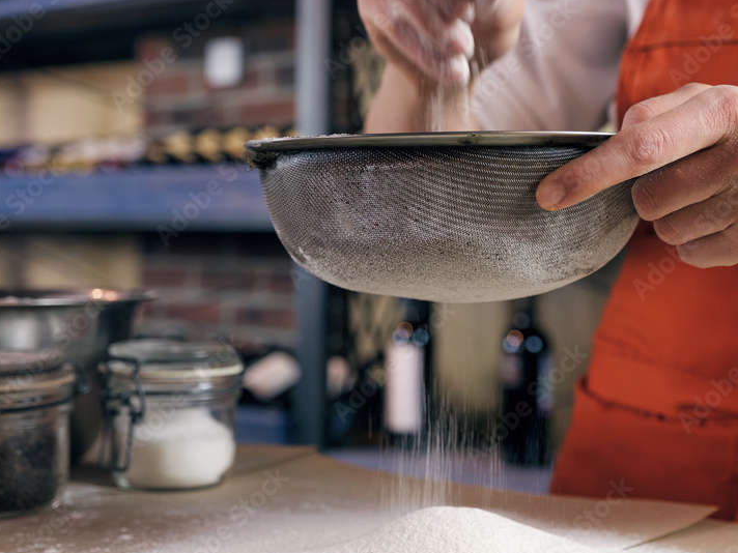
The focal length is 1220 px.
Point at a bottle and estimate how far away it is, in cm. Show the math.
Position in the image: (526, 389)
Edge pixels: (526, 300), (526, 464)
Apparent size = 464 - 300 = 164 px
Actual size ~ 20.4 cm
Distance from the camera = focal length * actual size / apparent size = 1220 * 20.4 / 164 = 151.8 cm
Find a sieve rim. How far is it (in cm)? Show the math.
Position in the image: (432, 140)
Edge pixels: (246, 146), (613, 134)
Apparent size = sqrt((613 - 246)**2 + (146 - 134)**2) = 367 px
Actual size ~ 20.4 cm
Distance from the camera = focal length * actual size / apparent size = 1220 * 20.4 / 367 = 67.8 cm
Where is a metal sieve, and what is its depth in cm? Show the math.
Position in the image: (440, 213)
Edge pixels: (265, 198), (632, 229)
Apparent size = sqrt((632 - 265)**2 + (229 - 198)**2) = 368 px
Actual size ~ 21.2 cm
Distance from the camera = focal length * actual size / apparent size = 1220 * 21.2 / 368 = 70.3 cm
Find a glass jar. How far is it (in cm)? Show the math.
Position in the image: (169, 412)
Edge pixels: (154, 489), (182, 342)
Apparent size = sqrt((182 - 154)**2 + (489 - 342)**2) = 150 px
Actual size ~ 10.8 cm
Distance from the camera = focal length * actual size / apparent size = 1220 * 10.8 / 150 = 87.8 cm
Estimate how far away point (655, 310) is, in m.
0.920
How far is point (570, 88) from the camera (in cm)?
106.3
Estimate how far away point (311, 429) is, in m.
1.575
